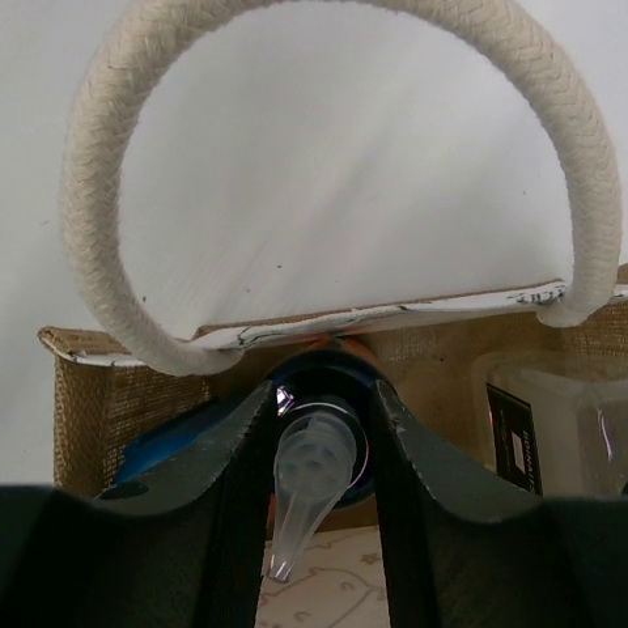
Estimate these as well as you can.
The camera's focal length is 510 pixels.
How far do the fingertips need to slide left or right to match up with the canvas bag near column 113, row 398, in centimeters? Left: 7.5 centimeters.
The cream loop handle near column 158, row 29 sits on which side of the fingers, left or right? Left.
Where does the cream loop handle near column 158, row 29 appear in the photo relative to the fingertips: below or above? Above.
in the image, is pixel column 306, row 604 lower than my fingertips Yes.
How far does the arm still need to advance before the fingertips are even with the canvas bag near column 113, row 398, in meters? 0.015 meters.
